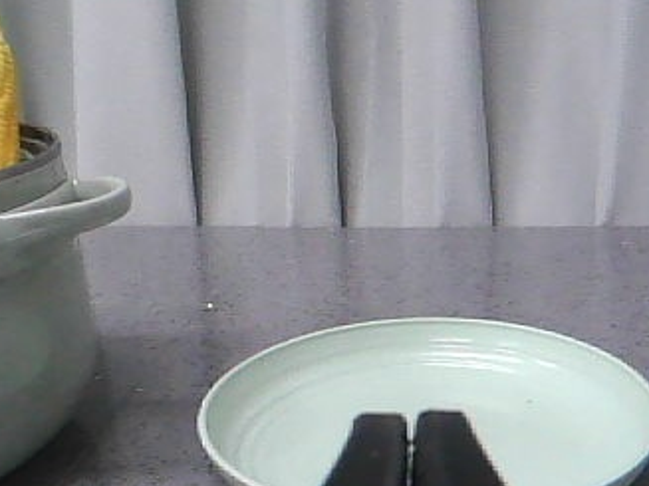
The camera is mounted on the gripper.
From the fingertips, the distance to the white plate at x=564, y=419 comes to 0.333 meters.
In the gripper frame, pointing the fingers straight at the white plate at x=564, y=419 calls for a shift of 0.071 meters right and 0.164 meters down.
